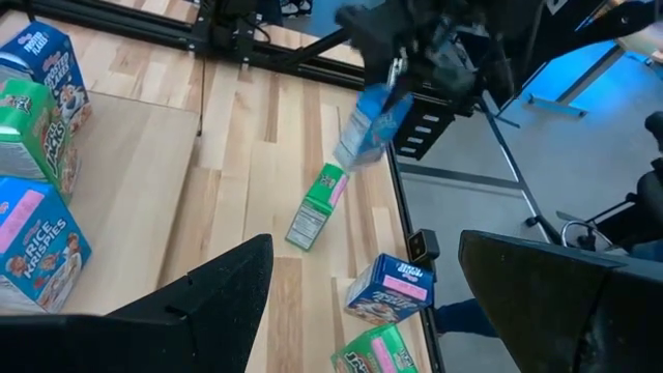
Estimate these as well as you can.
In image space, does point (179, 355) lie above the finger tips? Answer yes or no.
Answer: No.
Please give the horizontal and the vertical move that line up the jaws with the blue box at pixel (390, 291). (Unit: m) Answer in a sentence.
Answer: To line the gripper up with the blue box at pixel (390, 291), it should move 0.056 meters right and 0.198 meters down.
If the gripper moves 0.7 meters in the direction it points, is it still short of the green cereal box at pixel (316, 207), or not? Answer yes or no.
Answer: no
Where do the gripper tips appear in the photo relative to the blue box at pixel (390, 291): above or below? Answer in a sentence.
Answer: In the photo, the gripper tips are above the blue box at pixel (390, 291).
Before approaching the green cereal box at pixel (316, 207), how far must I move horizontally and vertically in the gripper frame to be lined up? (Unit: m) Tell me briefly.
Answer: It's 0.034 meters left and 0.111 meters down.
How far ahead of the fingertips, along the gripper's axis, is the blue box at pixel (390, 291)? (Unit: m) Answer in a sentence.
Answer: The approach-axis offset between the TCP and the blue box at pixel (390, 291) is 0.241 meters.
